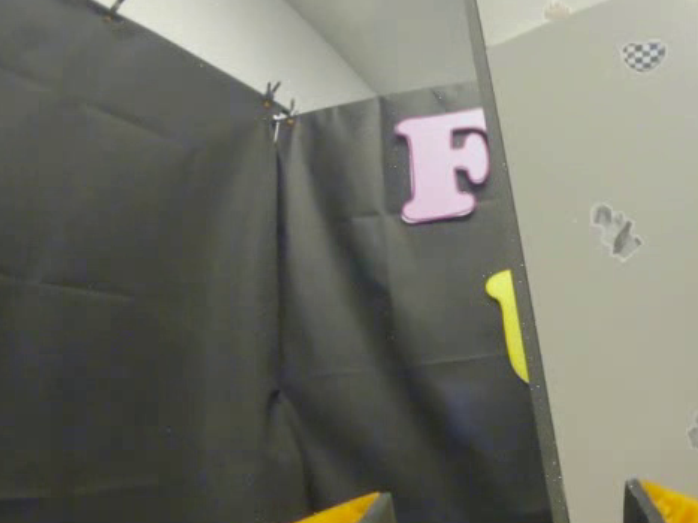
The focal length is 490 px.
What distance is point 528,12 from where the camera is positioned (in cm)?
57.7

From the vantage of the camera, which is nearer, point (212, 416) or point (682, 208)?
point (682, 208)

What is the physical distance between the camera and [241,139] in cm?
136.8

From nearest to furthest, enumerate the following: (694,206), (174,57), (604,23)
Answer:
(694,206) < (604,23) < (174,57)

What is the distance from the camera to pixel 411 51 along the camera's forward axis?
10.552 ft

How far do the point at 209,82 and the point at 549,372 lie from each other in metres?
1.307

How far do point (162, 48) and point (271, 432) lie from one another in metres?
1.181

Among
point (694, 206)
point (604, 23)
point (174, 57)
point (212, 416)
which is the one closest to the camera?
point (694, 206)

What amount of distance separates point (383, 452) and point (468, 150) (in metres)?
0.883

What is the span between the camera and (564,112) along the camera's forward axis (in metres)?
0.512

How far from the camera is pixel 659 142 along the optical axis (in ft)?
1.436

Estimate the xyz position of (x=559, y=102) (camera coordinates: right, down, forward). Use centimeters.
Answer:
(25.0, -22.8, 51.9)

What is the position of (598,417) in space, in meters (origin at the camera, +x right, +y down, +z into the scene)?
(0.250, 0.192, 0.427)

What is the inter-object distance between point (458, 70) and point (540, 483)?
11.073ft

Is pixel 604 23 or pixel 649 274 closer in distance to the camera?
pixel 649 274

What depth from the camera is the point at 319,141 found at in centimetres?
141.8

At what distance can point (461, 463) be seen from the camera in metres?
0.980

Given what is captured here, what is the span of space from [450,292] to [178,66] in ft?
3.421

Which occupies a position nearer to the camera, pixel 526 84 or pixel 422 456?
pixel 526 84

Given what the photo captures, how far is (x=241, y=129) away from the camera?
4.533 ft

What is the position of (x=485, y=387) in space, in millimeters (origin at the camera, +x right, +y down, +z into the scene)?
(289, 322, 998)

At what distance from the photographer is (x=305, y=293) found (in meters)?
1.226

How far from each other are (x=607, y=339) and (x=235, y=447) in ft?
2.701
